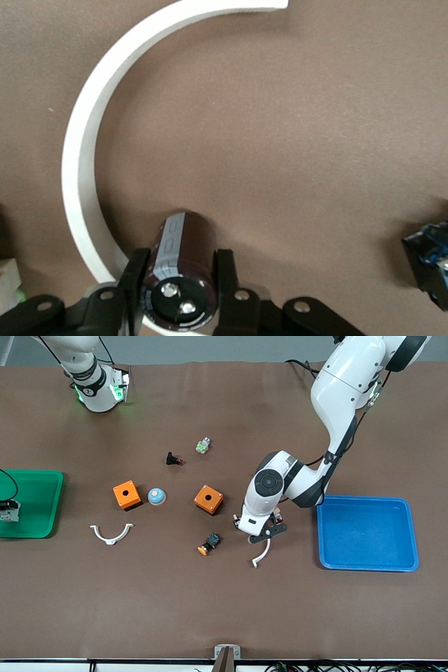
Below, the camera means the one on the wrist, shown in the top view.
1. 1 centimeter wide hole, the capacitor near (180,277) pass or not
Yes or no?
no
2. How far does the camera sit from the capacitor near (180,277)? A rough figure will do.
12 centimeters
